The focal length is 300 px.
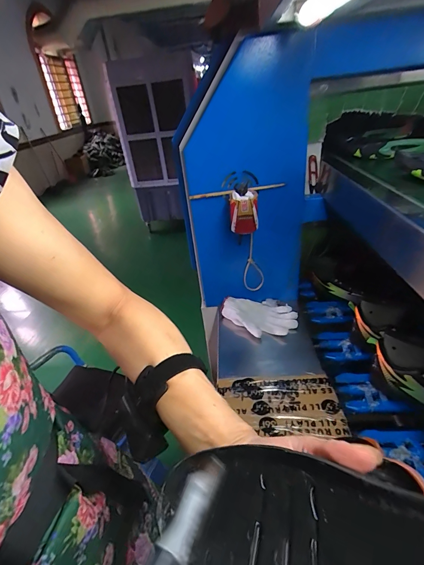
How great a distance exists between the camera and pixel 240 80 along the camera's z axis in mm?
766

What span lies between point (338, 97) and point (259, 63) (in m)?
0.184

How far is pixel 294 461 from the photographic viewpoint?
195 millimetres

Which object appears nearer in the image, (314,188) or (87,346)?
(314,188)

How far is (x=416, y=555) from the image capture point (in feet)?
0.461

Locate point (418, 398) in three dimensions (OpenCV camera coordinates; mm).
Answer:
(391, 221, 576)

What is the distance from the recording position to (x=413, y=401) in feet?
1.911

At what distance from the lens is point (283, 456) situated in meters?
0.199

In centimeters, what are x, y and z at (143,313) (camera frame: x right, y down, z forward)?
(-7.7, 3.5, 34.7)

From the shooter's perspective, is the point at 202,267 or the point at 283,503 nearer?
the point at 283,503

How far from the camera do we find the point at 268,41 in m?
0.569

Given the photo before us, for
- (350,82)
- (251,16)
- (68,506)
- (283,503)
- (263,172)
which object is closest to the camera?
(283,503)

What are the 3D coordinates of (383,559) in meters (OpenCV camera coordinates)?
(0.083, 0.135, 0.148)

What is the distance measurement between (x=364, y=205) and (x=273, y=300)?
40.5cm

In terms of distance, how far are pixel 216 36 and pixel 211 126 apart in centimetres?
26.0

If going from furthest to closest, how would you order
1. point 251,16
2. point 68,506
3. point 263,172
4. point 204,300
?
point 263,172 → point 204,300 → point 251,16 → point 68,506

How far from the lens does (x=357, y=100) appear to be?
2.105 feet

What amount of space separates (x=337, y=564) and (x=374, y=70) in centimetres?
73.0

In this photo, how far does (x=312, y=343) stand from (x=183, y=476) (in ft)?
2.076

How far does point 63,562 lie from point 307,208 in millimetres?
743

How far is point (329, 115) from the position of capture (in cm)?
66.3

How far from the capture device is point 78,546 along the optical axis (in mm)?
256

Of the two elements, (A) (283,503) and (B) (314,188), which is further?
(B) (314,188)
